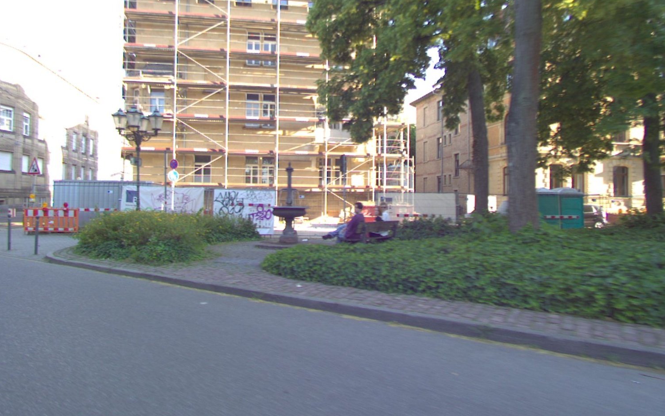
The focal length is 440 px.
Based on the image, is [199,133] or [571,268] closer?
[571,268]

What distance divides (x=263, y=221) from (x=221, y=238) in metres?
4.38

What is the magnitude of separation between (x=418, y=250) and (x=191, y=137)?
73.8 feet

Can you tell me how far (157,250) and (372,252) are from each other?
15.4 ft

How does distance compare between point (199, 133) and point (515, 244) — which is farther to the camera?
point (199, 133)

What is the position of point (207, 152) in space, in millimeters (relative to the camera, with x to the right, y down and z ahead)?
(-7524, -3252, 26043)

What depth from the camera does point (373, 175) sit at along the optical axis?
98.0 feet

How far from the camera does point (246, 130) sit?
28.0 meters

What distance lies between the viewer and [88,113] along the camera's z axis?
2374 inches

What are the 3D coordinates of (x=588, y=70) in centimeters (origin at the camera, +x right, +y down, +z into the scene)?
(799, -418, 1420)

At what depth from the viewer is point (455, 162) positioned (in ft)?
146

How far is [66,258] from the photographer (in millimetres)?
10037

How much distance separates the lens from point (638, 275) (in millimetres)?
6034

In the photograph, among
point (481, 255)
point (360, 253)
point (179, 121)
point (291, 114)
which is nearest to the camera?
point (481, 255)

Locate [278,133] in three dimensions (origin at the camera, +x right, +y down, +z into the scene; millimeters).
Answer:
(-3553, -4685, 28369)

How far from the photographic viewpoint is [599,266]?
248 inches

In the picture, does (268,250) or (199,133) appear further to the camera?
(199,133)

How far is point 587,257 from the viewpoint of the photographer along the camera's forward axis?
6.82 m

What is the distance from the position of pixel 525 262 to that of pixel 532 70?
11.8 ft

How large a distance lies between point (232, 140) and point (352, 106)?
54.9 feet

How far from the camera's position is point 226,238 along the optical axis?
1390 centimetres

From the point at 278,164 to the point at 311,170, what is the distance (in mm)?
2132

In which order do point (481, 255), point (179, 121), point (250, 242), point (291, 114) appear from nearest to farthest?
point (481, 255)
point (250, 242)
point (179, 121)
point (291, 114)
